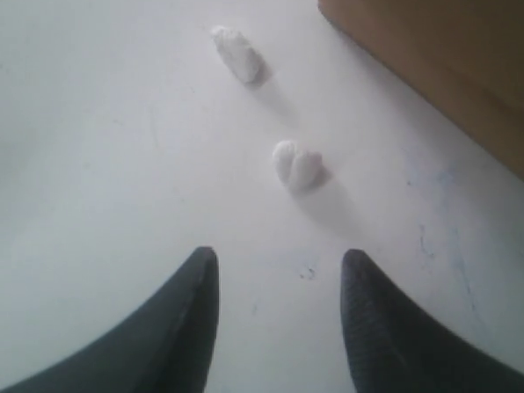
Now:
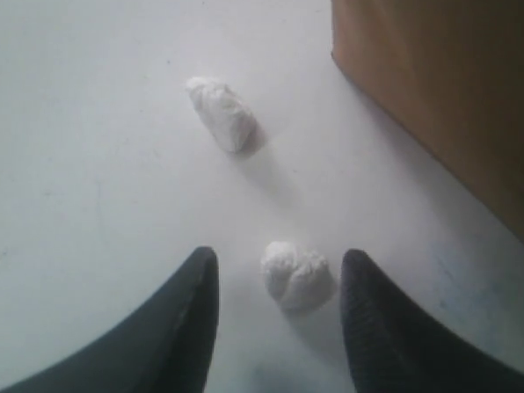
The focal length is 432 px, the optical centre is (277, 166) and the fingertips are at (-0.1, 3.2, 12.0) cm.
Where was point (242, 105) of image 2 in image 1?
[252, 46]
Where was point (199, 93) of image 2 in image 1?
[220, 37]
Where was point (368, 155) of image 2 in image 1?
[349, 80]
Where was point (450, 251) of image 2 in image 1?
[415, 146]
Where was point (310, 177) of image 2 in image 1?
[306, 97]
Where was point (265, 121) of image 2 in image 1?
[270, 60]
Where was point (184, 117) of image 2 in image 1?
[209, 57]
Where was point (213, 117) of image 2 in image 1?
[231, 54]
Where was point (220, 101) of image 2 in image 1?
[236, 40]
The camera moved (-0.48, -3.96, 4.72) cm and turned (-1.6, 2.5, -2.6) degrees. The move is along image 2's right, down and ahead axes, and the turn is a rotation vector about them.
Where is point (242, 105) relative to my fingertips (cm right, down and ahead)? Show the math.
In image 1: (252, 46)
Lens distortion: small
Without the rotation = (252, 46) rotated by (1.6, -2.5, 2.6) degrees = (239, 31)
Disparity in y = 31 - 105 = -74 px
Pixels from centre = 31 - 166 = -135 px
Depth = (focal length * move down - pixels from centre * move ahead) / disparity = (432 * (-3.96) - (-135) * 4.72) / (-74) = (-1710.72 - (-637.2)) / (-74) = -1073.52 / (-74) = 14.5 cm
Right of the camera = (x - centre x) * depth / focal length = (242 - 277) * 14.5 / 432 = -1.2 cm
Down from the camera = (y - centre y) * depth / focal length = (105 - 166) * 14.5 / 432 = -2.0 cm
Offset = (right, down, depth) - fingertips = (-1.2, -2.0, 14.5) - (-0.1, 3.2, 12.0) = (-1.1, -5.2, 2.5) cm
Between the fingers? no
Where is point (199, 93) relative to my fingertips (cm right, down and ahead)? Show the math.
In image 1: (220, 37)
Lens distortion: small
Without the rotation = (220, 37) rotated by (1.6, -2.5, 2.6) degrees = (206, 20)
Disparity in y = 20 - 93 = -73 px
Pixels from centre = 20 - 166 = -146 px
Depth = (focal length * move down - pixels from centre * move ahead) / disparity = (432 * (-3.96) - (-146) * 4.72) / (-73) = (-1710.72 - (-689.12)) / (-73) = -1021.6 / (-73) = 14.0 cm
Right of the camera = (x - centre x) * depth / focal length = (199 - 277) * 14.0 / 432 = -2.5 cm
Down from the camera = (y - centre y) * depth / focal length = (93 - 166) * 14.0 / 432 = -2.4 cm
Offset = (right, down, depth) - fingertips = (-2.5, -2.4, 14.0) - (-0.1, 3.2, 12.0) = (-2.4, -5.6, 2.0) cm
Between the fingers? no
